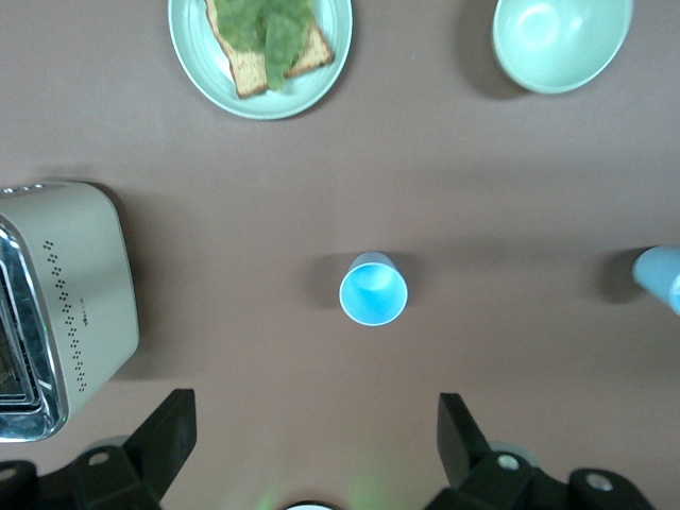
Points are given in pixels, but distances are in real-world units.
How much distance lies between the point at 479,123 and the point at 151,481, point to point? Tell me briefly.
Straight line: 49.0 centimetres.
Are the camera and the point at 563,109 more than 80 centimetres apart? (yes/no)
no
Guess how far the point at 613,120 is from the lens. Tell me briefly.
48.9 centimetres.
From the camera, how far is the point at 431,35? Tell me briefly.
46.6 centimetres, roughly.
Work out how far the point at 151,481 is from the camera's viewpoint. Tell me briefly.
Looks like 11.9 centimetres.
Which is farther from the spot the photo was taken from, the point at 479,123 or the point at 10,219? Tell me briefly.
The point at 479,123 is farther.
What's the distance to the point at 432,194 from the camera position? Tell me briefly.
Maybe 51.9 centimetres.
